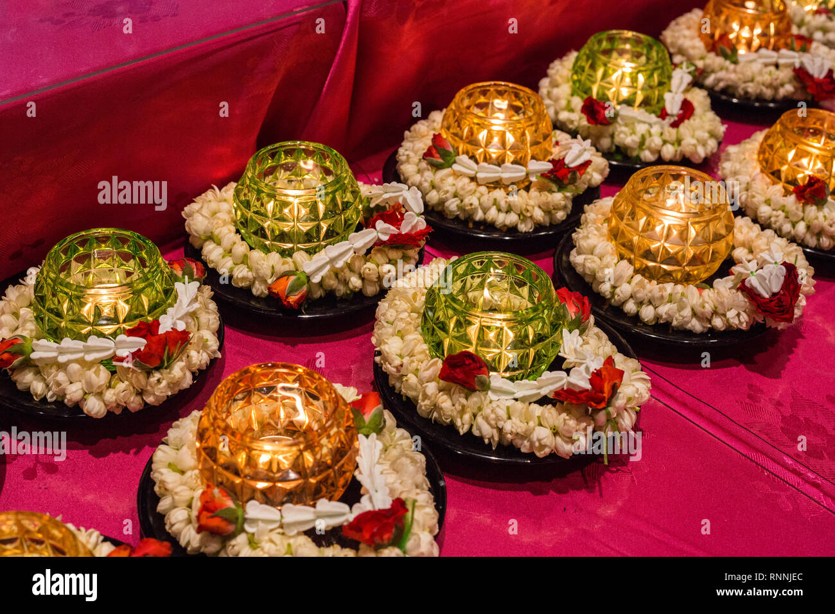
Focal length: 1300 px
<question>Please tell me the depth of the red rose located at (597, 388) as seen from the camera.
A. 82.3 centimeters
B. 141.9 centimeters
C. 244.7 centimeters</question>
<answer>A</answer>
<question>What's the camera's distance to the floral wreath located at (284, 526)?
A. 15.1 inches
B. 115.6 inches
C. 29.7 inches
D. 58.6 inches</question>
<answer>C</answer>
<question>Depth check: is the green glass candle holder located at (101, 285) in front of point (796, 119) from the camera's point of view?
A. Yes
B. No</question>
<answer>A</answer>
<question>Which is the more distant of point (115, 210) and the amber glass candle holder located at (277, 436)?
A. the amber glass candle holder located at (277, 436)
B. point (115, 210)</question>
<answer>B</answer>
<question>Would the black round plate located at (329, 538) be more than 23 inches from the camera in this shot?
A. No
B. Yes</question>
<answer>B</answer>
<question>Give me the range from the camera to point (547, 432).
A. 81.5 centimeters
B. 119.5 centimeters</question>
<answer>A</answer>
